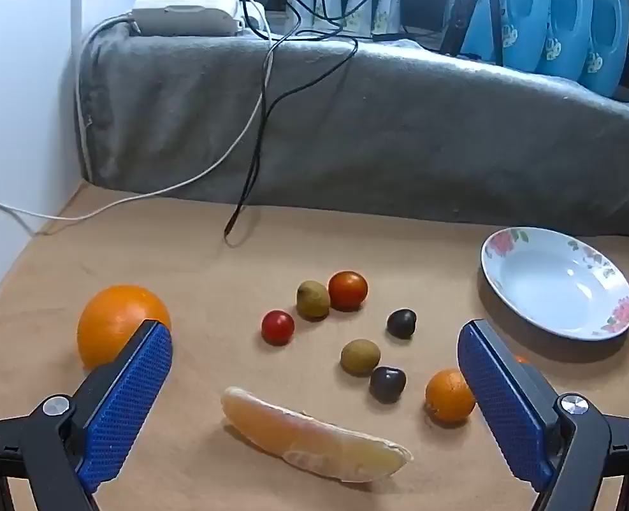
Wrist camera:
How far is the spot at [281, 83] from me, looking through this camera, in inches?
14.7
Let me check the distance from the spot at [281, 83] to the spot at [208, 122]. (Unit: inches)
3.6
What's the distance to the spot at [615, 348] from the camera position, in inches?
11.4
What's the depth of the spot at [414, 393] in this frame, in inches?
10.4
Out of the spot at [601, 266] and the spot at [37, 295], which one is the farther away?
spot at [601, 266]
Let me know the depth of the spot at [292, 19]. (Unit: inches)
29.5
